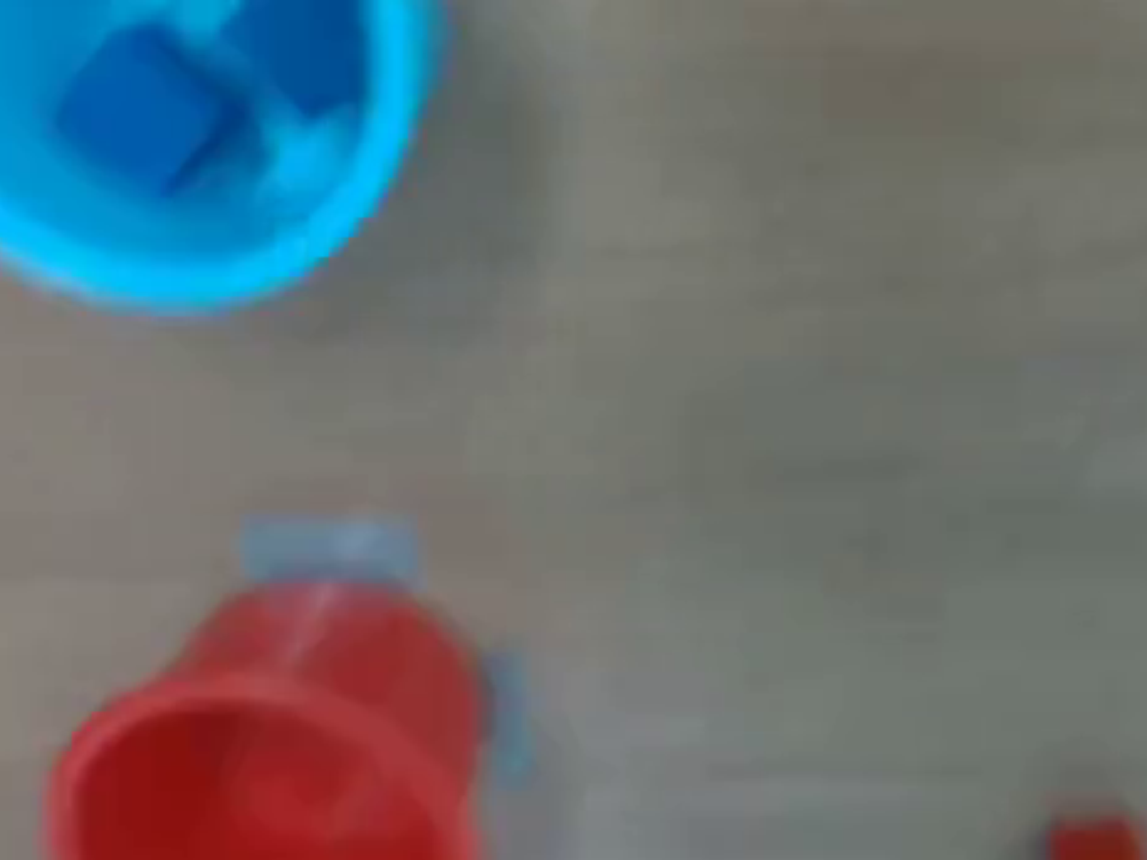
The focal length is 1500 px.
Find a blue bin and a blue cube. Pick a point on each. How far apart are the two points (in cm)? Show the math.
Blue bin: at (213, 245), depth ~ 29.0 cm
Blue cube: at (142, 109), depth ~ 30.7 cm
Difference in the image plane ~ 3.7 cm
Depth difference = 30.7 - 29.0 = 1.7 cm
Total distance = sqrt(difference in the image plane**2 + depth difference**2) = sqrt(3.7**2 + 1.7**2) = 4.1 cm
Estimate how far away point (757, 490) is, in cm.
37.9
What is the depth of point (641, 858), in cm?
42.9
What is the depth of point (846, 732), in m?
0.41
